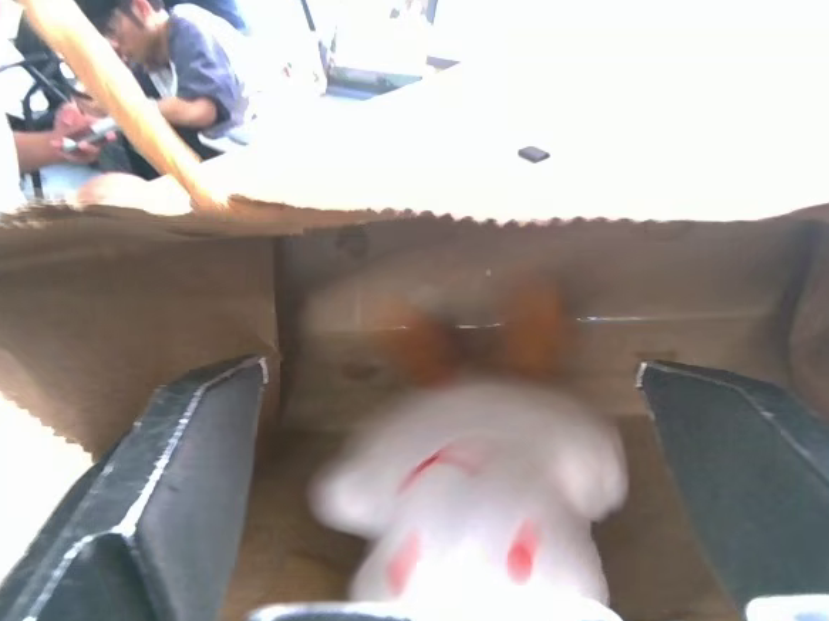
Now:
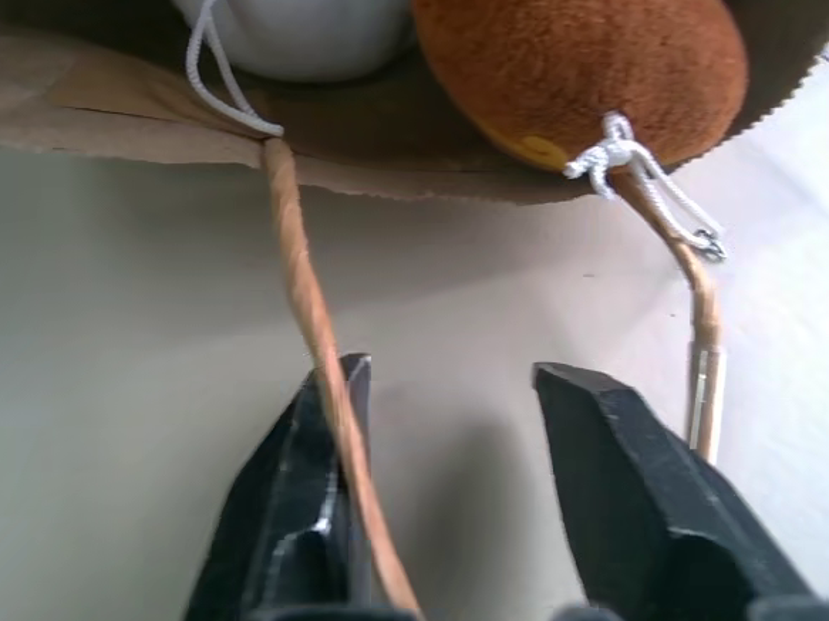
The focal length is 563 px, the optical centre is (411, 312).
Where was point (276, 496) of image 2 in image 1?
on the gripper
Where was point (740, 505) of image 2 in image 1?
on the gripper
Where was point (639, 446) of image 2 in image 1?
on the gripper
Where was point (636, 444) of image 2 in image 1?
on the gripper
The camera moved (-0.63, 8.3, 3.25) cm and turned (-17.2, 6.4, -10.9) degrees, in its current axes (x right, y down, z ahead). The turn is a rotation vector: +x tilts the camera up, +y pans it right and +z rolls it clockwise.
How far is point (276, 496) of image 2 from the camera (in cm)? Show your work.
In image 1: it moves with the camera, so can't triangulate
Depth ≈ 6.2 cm
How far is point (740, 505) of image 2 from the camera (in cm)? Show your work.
In image 1: it moves with the camera, so can't triangulate
Depth ≈ 6.2 cm
